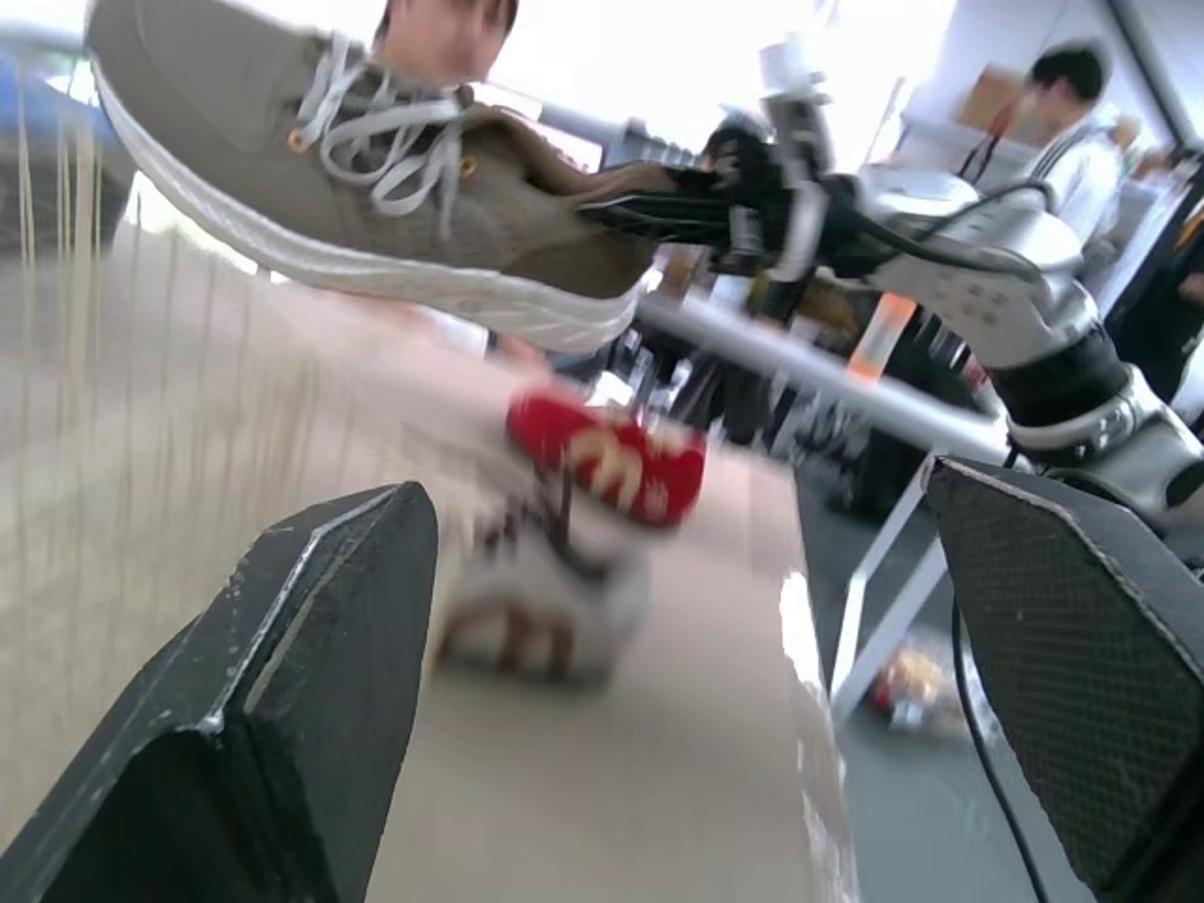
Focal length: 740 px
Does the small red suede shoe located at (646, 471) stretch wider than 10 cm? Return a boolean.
False
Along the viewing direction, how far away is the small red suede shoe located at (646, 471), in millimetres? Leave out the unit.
517
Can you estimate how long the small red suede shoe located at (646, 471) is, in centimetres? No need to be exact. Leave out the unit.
15
